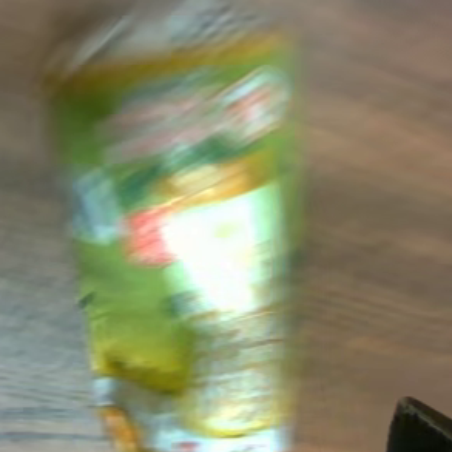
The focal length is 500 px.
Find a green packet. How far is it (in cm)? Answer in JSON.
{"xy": [173, 84], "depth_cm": 15.4}
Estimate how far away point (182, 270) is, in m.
0.174
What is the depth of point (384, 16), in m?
0.153
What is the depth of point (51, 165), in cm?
15.9
